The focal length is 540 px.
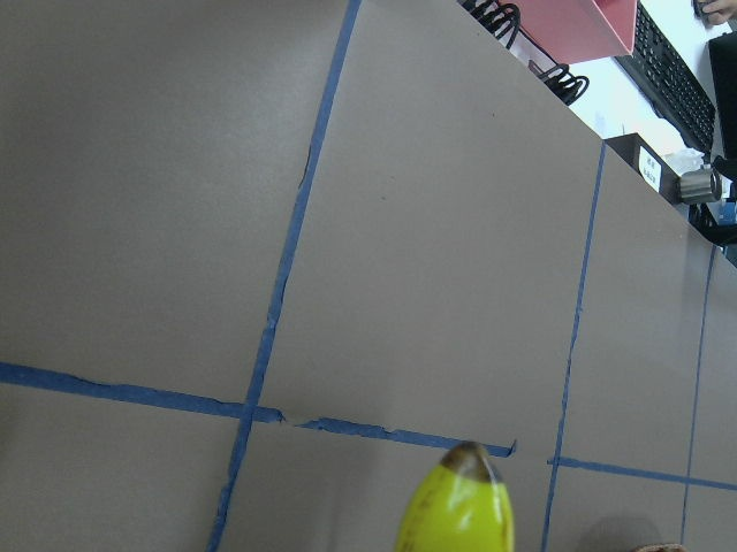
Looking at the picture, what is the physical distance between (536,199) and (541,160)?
4.6 cm

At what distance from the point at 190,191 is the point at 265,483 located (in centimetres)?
20.2

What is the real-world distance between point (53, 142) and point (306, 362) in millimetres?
210

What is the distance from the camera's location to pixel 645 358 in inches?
29.55

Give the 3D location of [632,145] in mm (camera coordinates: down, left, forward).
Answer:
(-207, -407, 826)

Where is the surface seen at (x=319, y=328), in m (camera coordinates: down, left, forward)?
(0.037, 0.037, 0.398)

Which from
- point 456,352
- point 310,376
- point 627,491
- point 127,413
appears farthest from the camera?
point 627,491

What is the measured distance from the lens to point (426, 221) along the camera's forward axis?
1.550 ft

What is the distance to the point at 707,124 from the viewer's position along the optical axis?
1150 millimetres

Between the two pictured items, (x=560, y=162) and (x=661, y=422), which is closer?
(x=560, y=162)

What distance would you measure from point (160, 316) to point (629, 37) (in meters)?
0.735

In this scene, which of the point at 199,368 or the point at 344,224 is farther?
the point at 344,224

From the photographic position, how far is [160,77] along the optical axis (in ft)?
1.066

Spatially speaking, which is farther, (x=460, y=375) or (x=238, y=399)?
(x=460, y=375)

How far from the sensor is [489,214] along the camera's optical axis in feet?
1.739

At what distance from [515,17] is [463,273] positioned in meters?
0.317

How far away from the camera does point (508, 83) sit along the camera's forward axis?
0.552 metres

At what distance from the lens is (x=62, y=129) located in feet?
0.953

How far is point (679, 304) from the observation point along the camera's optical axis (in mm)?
831

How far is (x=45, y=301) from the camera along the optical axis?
0.284 meters

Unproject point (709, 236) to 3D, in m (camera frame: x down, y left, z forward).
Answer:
(-0.076, -0.606, 0.949)

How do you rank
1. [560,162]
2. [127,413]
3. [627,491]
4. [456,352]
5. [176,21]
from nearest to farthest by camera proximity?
[127,413] < [176,21] < [456,352] < [560,162] < [627,491]

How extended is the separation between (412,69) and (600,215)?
0.344m
